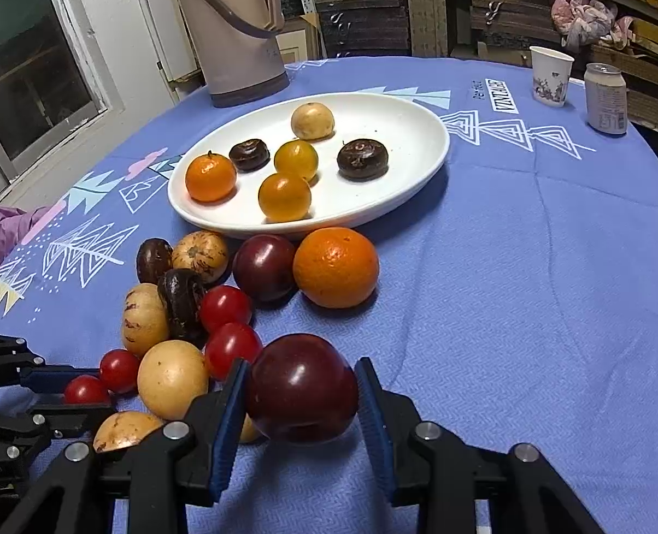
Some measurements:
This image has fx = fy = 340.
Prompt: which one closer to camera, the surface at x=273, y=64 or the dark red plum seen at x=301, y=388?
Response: The dark red plum seen at x=301, y=388.

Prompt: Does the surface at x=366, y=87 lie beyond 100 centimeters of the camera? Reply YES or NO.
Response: NO.

